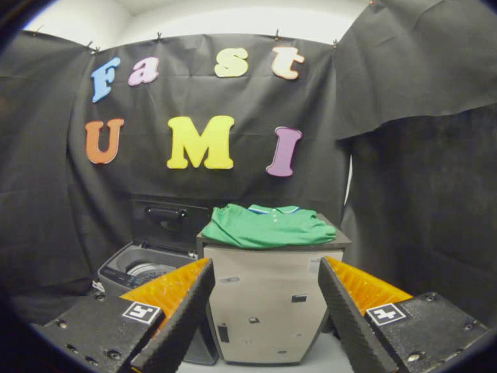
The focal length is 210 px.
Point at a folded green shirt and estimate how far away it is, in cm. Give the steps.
Location: (269, 227)
Opposite edges: (206, 225), (337, 229)
Span in pixels = √((337 - 206)² + (229 - 225)²) = 131 px
Physical span ≈ 33.1 cm
Distance from the camera = focal length × physical span / span in pixels = 210 × 33.1 / 131 = 53.1 cm
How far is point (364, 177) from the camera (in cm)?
90.5
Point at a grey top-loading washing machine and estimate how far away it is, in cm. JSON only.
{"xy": [136, 267], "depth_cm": 62.4}
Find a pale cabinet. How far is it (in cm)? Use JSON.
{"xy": [265, 306], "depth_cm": 48.8}
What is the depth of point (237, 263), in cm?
46.4
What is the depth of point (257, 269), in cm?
46.8
